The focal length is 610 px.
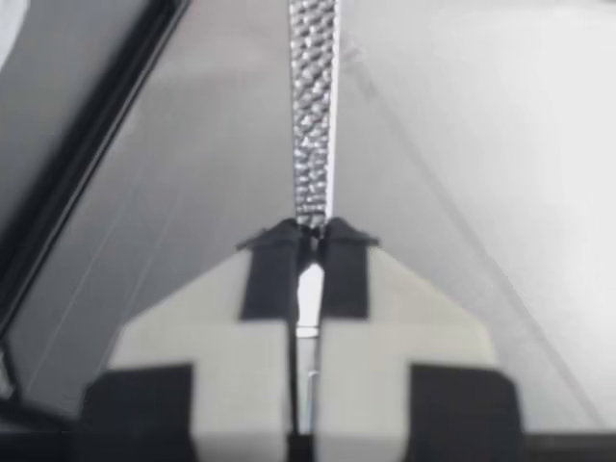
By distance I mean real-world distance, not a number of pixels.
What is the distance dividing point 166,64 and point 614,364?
501 millimetres

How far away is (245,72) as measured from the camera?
0.622 metres

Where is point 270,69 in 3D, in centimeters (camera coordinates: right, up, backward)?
(-3.5, 17.4, -62.6)

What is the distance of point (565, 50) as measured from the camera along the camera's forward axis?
2.142 ft

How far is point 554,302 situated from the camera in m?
0.537

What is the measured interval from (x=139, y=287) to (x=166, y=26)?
27.0cm

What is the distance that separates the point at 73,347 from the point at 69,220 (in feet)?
0.374

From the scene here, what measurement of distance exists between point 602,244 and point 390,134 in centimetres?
22.1

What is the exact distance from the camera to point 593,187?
586mm

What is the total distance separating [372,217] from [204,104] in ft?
0.660

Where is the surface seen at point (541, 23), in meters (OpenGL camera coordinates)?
(0.258, 0.236, -0.667)

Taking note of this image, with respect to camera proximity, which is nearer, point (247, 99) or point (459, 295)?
point (459, 295)

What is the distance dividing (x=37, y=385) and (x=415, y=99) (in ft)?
1.428

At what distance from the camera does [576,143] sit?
0.605 metres

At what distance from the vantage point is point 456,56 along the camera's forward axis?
644 mm

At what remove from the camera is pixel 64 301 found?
1.695 ft

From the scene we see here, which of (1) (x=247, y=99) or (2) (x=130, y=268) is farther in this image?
(1) (x=247, y=99)

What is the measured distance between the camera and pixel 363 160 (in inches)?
23.10

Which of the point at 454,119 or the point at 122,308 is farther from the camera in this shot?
the point at 454,119

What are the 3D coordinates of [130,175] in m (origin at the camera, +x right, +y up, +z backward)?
(-0.162, 0.060, -0.568)

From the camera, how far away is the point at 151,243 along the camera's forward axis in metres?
0.542
